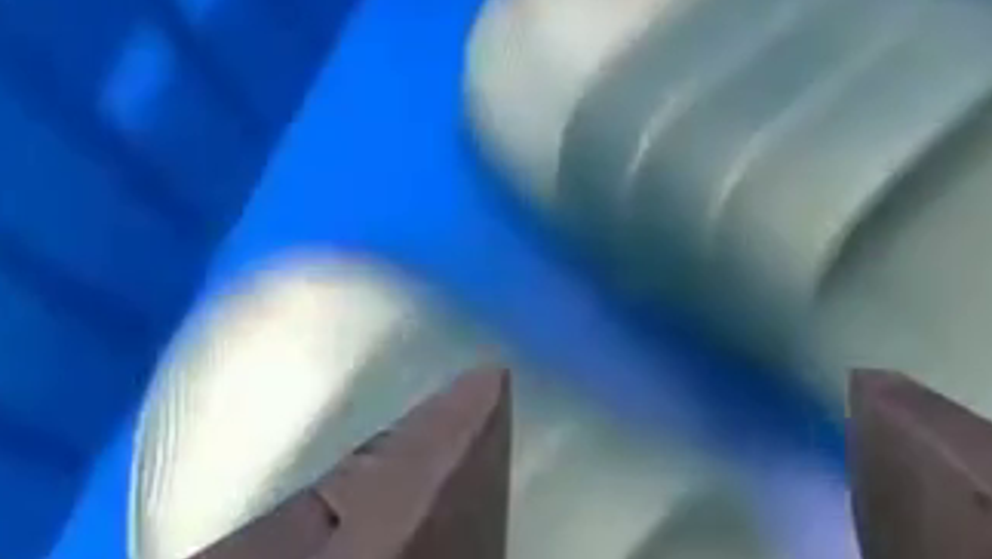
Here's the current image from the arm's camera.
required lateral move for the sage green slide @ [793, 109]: Right.
